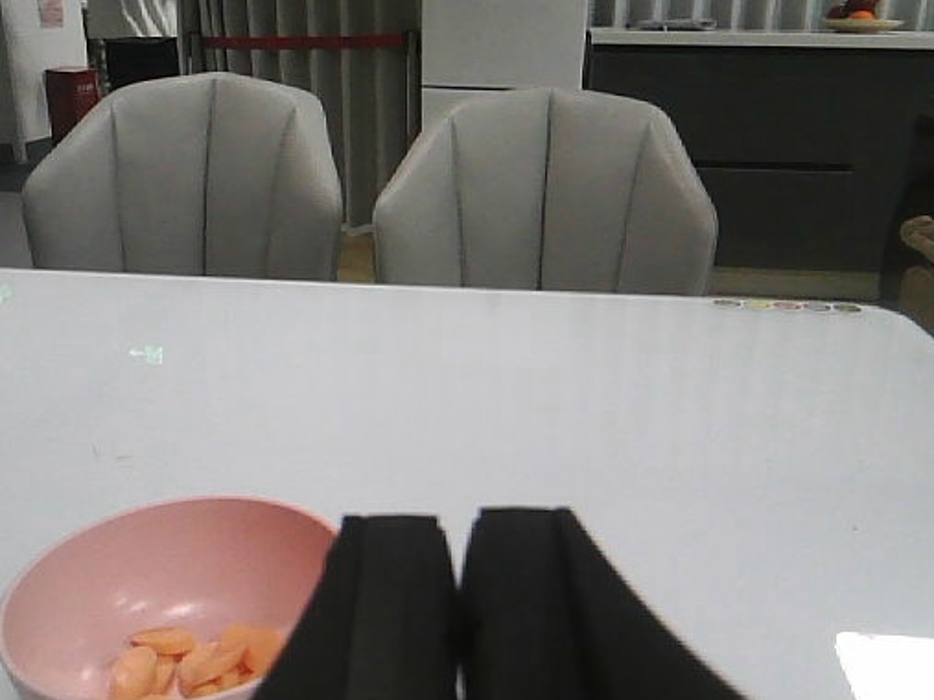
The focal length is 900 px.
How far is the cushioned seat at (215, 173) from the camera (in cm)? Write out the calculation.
Physical span ≈ 44.2 cm
Endpoints: (38, 166), (338, 179)
Span in the image = √((338 - 38)² + (179 - 166)²) = 300 px
Depth = focal length × physical span / span in the image = 900 × 44.2 / 300 = 132.6 cm
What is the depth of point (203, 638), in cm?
40.3
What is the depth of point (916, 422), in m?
0.648
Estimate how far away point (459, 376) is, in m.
0.710
